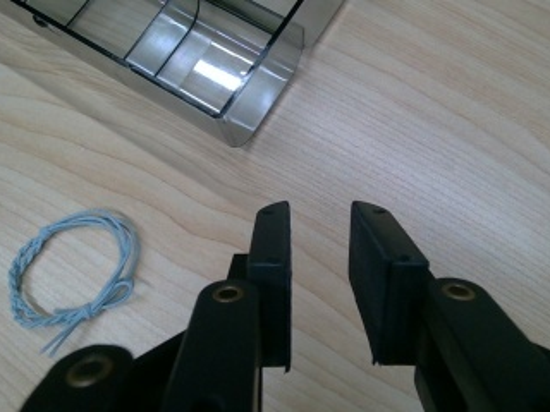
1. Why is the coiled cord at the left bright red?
The coiled cord isn't red; it is a pale grey-blue.
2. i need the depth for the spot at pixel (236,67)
19.1 cm
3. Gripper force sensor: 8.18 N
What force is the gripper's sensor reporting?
The gripper's force sensor is reporting 8.18 N.
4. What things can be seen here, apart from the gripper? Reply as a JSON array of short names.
["coiled pale-blue cord", "transparent smoky tray with dividers"]
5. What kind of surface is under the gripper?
A light wood-grain surface
